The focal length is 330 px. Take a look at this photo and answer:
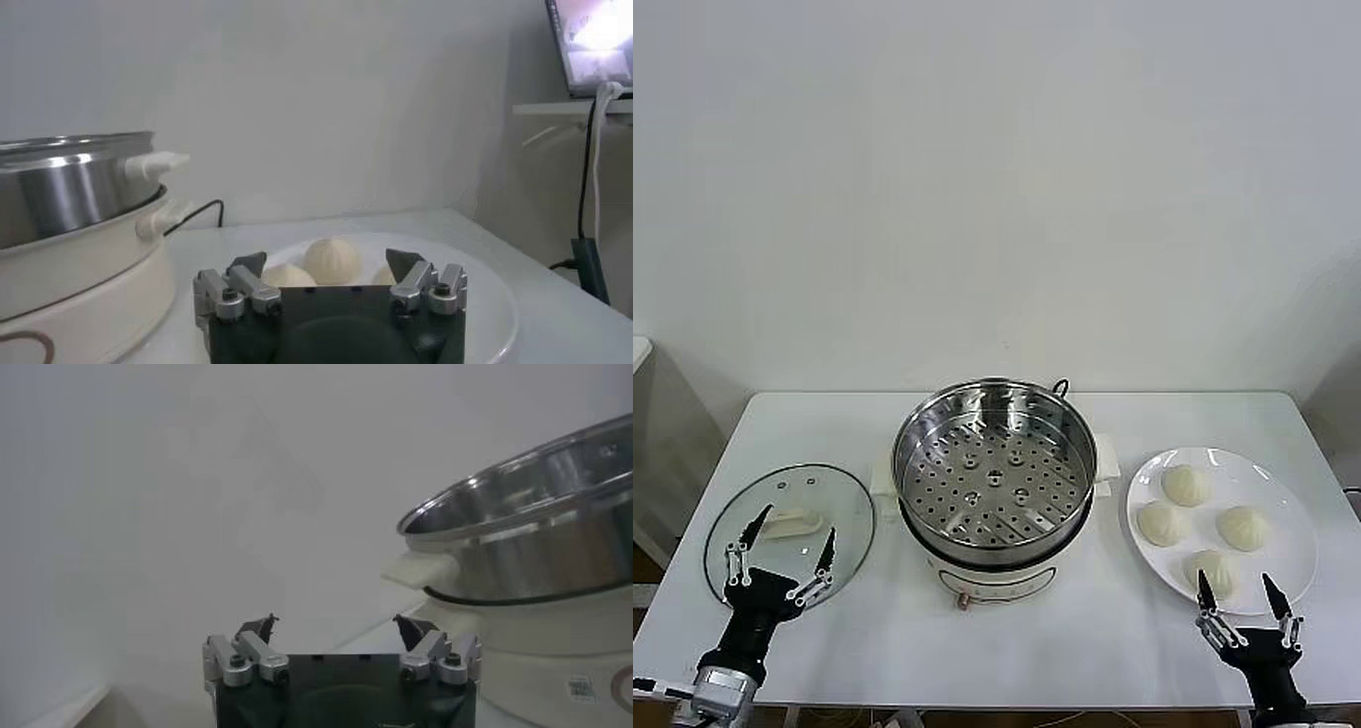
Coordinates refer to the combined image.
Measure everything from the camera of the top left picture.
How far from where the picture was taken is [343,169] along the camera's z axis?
688 mm

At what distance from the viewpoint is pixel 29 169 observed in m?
0.251

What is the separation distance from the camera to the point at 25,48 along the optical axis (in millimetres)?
599

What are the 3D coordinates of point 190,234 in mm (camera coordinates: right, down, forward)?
(-263, 97, 667)

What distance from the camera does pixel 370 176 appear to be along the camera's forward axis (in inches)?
27.40

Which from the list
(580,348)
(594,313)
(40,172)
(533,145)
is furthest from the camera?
(533,145)

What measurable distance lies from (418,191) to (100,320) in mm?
600

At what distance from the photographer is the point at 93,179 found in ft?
0.948

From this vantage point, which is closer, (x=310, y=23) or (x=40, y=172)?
(x=40, y=172)

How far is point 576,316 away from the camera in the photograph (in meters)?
0.345

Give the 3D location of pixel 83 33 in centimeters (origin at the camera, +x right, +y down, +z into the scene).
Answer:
(-43.7, -28.5, 59.9)

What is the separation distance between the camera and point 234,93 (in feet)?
2.100

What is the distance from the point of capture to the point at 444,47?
0.651 m

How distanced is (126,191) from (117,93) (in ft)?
1.348

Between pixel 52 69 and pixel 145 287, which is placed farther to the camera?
pixel 52 69

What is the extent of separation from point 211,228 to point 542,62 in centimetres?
77.7

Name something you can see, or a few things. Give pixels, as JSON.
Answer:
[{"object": "baozi", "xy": [332, 259]}]

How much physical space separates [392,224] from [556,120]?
34.7cm
